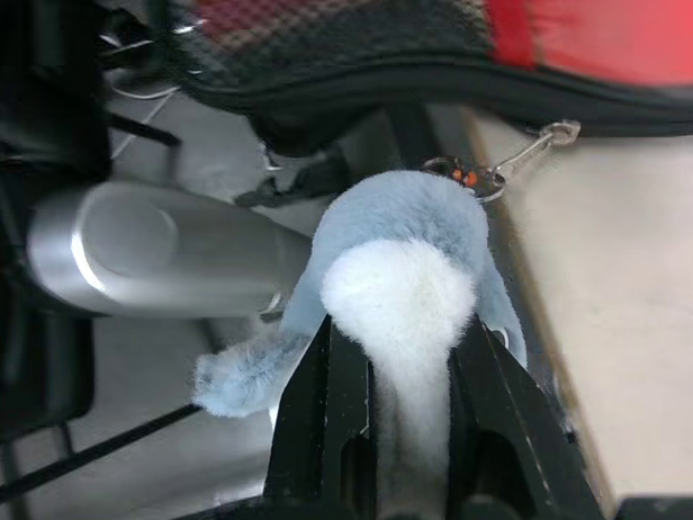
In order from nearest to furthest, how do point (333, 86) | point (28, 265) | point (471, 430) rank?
point (471, 430) < point (333, 86) < point (28, 265)

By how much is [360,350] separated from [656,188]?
0.484 ft

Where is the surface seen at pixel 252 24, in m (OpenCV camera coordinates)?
(-0.035, -0.087, 0.162)

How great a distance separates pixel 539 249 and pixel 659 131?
58 mm

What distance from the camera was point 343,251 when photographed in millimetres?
76

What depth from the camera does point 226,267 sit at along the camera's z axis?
0.338 meters

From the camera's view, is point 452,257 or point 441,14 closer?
point 452,257

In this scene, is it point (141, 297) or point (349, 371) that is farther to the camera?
point (141, 297)

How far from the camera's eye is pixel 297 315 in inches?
3.77

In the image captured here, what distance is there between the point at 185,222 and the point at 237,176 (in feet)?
2.018

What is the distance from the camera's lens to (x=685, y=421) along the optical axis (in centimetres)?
15.4

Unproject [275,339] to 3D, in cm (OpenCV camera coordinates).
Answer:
(-1.6, 1.7, 9.7)

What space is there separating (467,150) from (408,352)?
118 mm

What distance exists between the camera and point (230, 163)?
2.948ft

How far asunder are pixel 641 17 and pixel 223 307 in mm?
311

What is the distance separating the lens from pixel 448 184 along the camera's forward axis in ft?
0.284

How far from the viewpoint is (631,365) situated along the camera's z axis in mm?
157

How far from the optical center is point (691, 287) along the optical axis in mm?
157

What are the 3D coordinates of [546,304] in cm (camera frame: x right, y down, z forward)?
(7.2, 1.6, 16.0)

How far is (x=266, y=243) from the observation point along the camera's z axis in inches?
14.86

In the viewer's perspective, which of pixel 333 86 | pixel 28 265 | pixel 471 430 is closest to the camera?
pixel 471 430

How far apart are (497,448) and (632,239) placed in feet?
0.435

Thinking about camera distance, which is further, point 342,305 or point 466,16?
point 466,16
